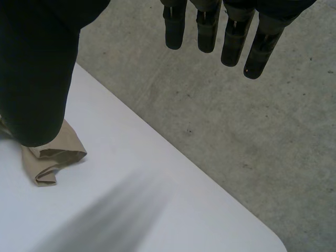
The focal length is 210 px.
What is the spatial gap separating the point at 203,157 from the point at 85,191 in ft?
1.388

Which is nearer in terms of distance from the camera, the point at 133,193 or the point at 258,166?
the point at 133,193

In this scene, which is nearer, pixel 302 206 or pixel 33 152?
pixel 33 152

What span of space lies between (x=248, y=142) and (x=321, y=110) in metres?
0.206

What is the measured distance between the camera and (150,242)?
0.343 metres

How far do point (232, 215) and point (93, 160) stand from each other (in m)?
0.408

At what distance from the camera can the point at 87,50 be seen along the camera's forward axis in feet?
2.562

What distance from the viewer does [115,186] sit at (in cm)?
40.3

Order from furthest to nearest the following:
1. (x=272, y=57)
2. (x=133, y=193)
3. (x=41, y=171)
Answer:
(x=272, y=57), (x=133, y=193), (x=41, y=171)

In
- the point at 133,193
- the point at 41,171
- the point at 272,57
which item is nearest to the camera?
the point at 41,171

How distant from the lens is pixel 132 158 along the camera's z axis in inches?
20.15

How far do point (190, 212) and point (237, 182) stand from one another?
0.843 feet

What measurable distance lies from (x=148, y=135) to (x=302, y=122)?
1.481ft

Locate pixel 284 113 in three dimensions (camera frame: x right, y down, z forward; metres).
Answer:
(0.336, -0.029, 0.583)

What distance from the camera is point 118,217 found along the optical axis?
349 mm

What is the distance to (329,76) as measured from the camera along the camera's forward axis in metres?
0.533

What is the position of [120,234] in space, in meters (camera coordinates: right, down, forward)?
(-0.073, 0.174, 0.324)

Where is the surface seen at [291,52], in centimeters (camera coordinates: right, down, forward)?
(34.0, -19.5, 55.3)

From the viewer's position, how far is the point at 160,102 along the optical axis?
2.330 feet

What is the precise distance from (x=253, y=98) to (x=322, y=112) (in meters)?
0.178

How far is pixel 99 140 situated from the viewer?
49.3 cm

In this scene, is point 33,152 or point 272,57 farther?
point 272,57

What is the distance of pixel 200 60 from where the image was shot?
25.23 inches
